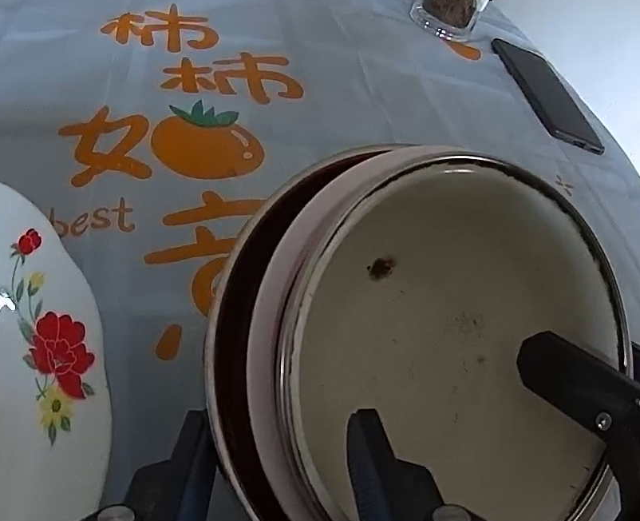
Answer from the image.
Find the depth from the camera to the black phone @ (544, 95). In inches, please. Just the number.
16.1
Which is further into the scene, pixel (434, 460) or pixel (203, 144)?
pixel (203, 144)
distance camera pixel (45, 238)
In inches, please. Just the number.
5.1
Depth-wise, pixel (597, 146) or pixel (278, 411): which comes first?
pixel (278, 411)
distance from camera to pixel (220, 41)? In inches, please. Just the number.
11.9
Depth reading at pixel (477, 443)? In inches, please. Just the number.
5.5
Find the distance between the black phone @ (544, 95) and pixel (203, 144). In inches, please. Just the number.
13.2
